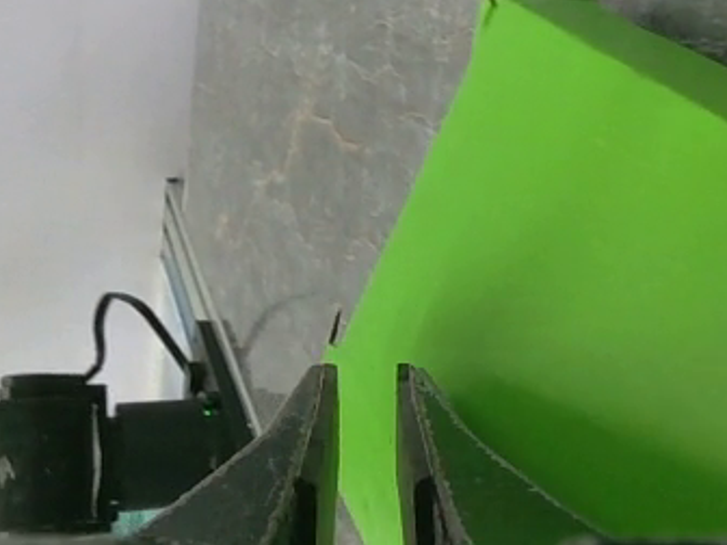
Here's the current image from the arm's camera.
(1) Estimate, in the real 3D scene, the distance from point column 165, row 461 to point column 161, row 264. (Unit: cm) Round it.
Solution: 33 centimeters
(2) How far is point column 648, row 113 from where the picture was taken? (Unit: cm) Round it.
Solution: 12 centimeters
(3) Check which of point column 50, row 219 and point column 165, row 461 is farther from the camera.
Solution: Point column 50, row 219
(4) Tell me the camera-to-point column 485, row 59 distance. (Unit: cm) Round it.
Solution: 16 centimeters
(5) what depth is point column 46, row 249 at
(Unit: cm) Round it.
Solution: 74 centimeters
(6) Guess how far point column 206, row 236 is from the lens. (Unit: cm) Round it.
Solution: 58 centimeters
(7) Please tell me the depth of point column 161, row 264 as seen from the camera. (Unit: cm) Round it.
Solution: 77 centimeters
